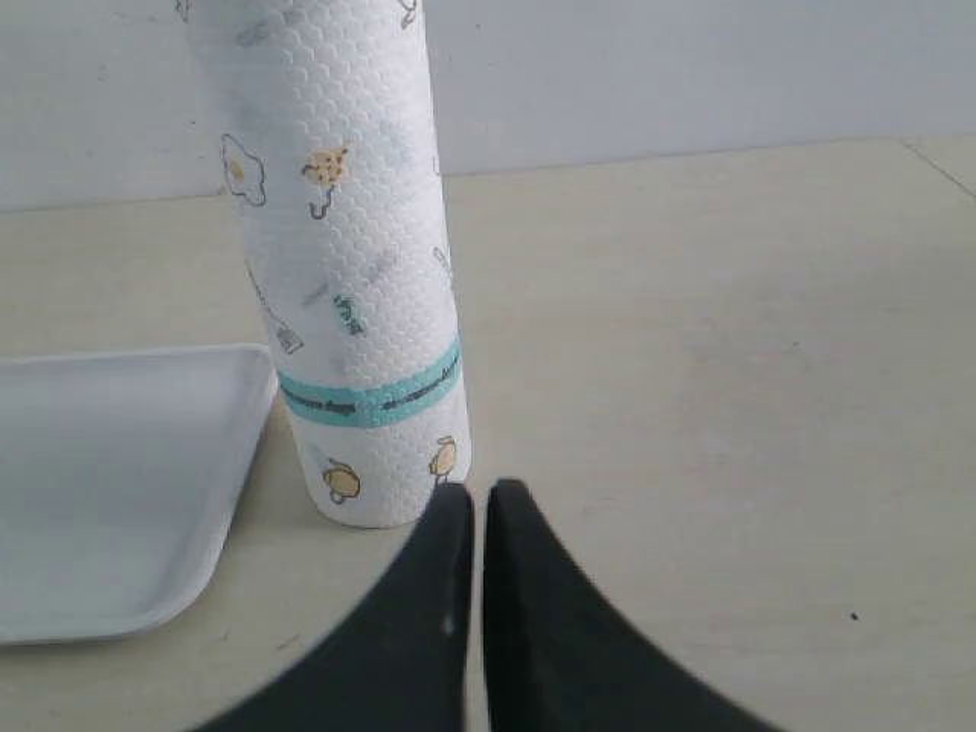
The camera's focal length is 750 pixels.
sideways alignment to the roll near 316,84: Left: 5.1 cm.
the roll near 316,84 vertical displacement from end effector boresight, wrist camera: Up: 6.3 cm.
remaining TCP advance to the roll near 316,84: 14.8 cm.
